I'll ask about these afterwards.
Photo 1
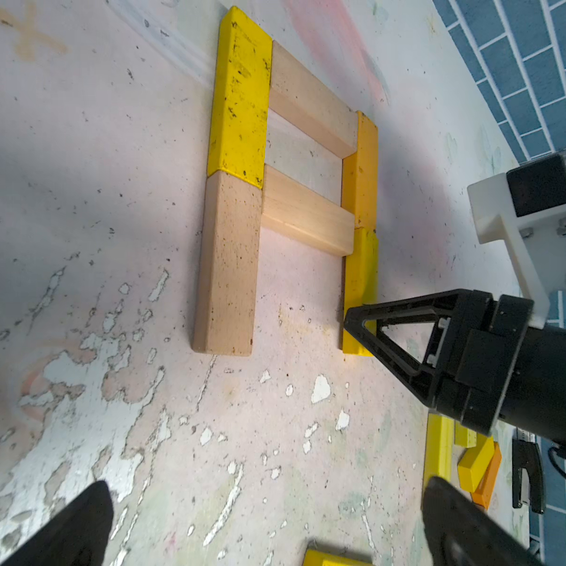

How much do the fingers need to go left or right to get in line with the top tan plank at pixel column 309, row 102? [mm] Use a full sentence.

Laterally, the top tan plank at pixel column 309, row 102 lies away from the gripper tips by 29 mm right.

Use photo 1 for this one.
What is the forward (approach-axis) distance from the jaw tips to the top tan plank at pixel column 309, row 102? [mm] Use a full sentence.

The gripper's remaining advance to be level with the top tan plank at pixel column 309, row 102 is 186 mm.

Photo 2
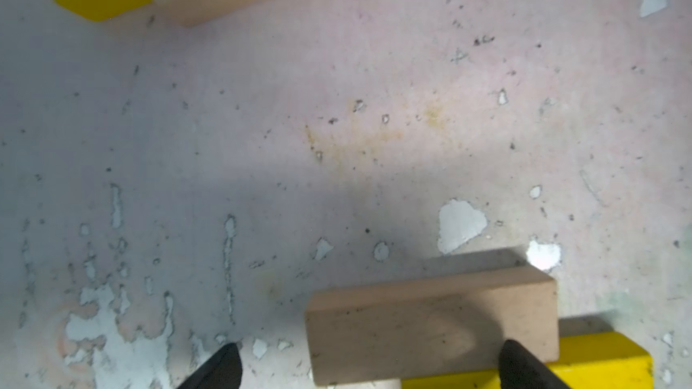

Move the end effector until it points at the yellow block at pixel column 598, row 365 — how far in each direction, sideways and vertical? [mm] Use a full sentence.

Getting the TCP in line with the yellow block at pixel column 598, row 365 takes 83 mm right and 8 mm down.

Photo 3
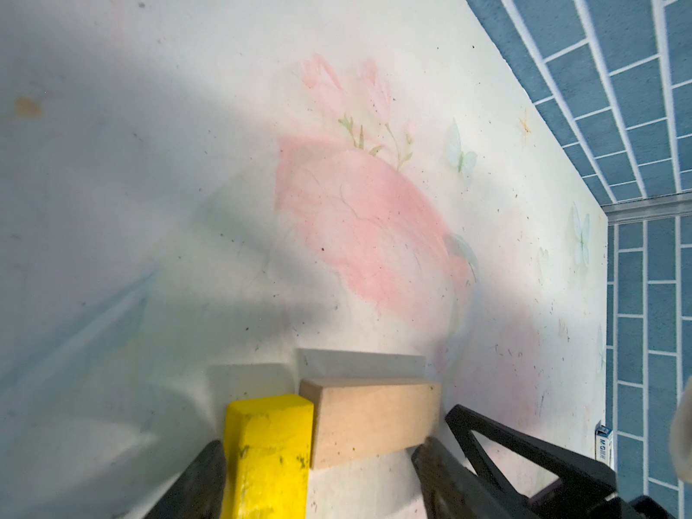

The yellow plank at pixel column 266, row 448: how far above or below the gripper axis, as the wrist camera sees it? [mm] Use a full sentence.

The TCP, moving up or down in the tool frame to center on the yellow plank at pixel column 266, row 448, needs to go 6 mm down.

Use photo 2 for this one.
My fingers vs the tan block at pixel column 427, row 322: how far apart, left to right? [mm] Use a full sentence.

The horizontal offset in the image from the tool tip to the tan block at pixel column 427, row 322 is 21 mm right.

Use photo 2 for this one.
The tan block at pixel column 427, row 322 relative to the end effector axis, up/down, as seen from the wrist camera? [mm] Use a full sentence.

On the wrist cam picture, the tan block at pixel column 427, row 322 is away from where the fingers aim, vertically, by 5 mm up.

